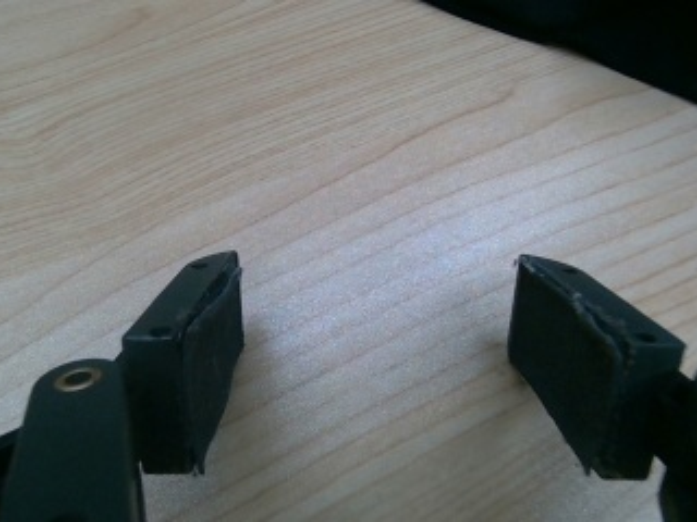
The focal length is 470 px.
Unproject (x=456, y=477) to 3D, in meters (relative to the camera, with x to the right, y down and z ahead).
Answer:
(0.021, 0.043, 0.094)

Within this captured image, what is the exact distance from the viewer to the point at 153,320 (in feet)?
0.221

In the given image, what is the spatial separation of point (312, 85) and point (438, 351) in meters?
0.093

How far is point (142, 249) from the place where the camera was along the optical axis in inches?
4.63

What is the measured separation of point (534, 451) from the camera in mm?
97

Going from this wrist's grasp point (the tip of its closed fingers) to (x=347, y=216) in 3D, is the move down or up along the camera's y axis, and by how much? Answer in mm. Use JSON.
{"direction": "up", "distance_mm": 19}

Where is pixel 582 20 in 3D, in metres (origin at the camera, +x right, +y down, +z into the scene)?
(0.079, -0.082, 0.163)

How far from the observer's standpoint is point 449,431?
0.322 feet

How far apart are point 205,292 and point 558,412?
0.197ft

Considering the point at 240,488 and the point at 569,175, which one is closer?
the point at 240,488

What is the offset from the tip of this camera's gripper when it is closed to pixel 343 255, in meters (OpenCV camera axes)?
(-0.007, -0.009, 0.005)

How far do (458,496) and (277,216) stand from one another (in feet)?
0.253

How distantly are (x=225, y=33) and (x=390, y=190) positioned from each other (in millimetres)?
87

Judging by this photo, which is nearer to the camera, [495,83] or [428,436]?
[428,436]

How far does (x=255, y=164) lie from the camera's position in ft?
0.435

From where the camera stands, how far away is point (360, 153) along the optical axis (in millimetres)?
136

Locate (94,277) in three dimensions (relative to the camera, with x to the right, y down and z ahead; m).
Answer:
(-0.062, 0.004, 0.113)

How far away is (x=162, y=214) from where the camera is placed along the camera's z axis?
0.404ft

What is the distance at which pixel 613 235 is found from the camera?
124 millimetres

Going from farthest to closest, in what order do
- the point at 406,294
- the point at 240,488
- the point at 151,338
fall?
the point at 406,294, the point at 240,488, the point at 151,338

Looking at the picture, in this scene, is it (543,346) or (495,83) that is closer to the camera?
(543,346)

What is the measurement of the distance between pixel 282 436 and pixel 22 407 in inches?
2.19

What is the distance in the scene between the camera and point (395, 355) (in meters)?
0.106

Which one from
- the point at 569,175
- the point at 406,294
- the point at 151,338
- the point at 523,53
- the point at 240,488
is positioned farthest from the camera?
the point at 523,53

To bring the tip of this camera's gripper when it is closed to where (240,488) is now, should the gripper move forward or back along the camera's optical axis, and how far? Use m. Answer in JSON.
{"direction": "back", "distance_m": 0.022}

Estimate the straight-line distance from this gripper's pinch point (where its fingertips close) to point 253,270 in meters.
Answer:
0.029

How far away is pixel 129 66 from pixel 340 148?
0.256 feet
